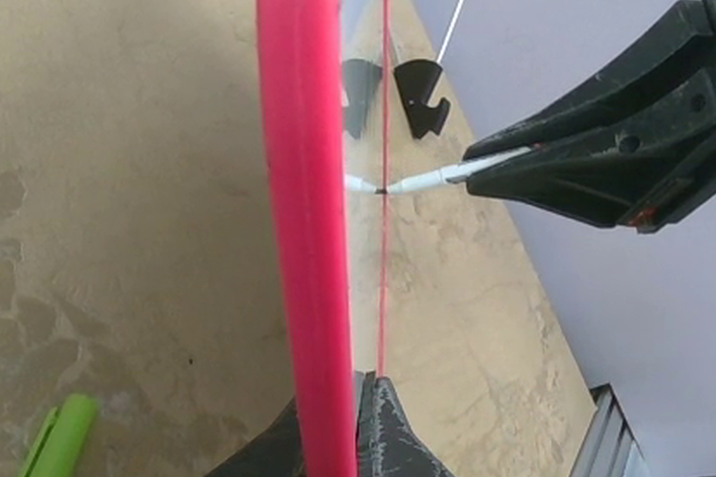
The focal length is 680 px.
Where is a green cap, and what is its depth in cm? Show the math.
Position in the image: (47, 472)
Endpoints: (36, 442), (77, 460)
Size in pixels = √((77 - 36)² + (460 - 442)²) = 45 px
Actual size ≈ 1.5 cm
Distance = focal length × actual size / size in pixels = 680 × 1.5 / 45 = 22.7 cm
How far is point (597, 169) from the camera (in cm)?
31.4
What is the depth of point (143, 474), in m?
0.256
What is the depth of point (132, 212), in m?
0.298
